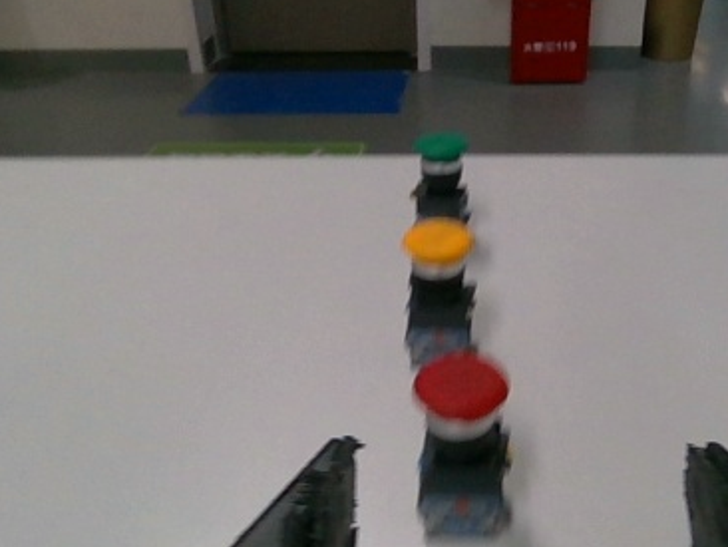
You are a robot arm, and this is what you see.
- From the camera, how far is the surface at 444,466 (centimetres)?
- 32.2 centimetres
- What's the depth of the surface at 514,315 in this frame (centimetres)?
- 47.5 centimetres
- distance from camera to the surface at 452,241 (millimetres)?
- 427 millimetres
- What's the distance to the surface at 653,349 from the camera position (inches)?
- 17.3 inches
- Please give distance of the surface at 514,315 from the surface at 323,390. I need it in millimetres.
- 128 millimetres
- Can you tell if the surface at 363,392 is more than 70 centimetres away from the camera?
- no
